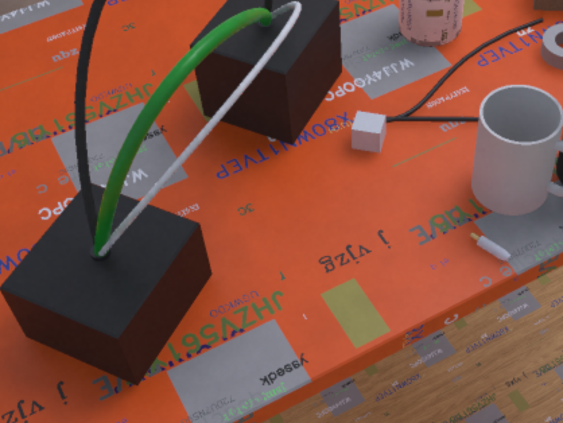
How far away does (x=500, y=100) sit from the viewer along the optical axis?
0.89m

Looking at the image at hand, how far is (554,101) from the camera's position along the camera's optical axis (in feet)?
2.83

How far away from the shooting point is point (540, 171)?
34.11 inches

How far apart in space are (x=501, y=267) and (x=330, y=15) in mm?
316

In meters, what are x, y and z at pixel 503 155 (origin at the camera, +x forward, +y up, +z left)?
(0.851, 0.052, -0.205)

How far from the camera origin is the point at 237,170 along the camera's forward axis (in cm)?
97.8

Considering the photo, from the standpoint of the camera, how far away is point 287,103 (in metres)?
0.94

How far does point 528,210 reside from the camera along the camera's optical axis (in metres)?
0.91

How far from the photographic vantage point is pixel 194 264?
85.3 cm

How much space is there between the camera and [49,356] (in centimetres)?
85.8

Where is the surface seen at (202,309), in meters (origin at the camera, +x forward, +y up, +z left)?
(0.875, -0.090, 0.073)

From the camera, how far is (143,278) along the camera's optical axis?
2.624ft

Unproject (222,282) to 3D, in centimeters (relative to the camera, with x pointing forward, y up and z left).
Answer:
(89.2, -6.7, 5.5)

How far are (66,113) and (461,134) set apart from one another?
43.4 centimetres
